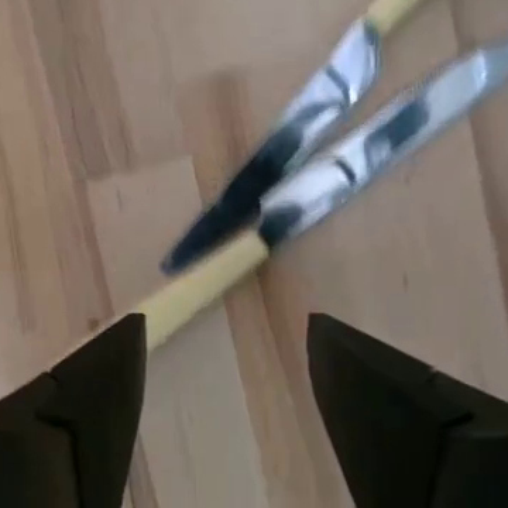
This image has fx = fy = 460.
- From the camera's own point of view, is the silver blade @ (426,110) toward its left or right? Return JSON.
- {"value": "right"}
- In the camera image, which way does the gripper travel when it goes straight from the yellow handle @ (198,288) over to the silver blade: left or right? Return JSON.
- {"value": "right"}
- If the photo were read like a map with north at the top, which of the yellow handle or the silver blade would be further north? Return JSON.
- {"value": "the silver blade"}
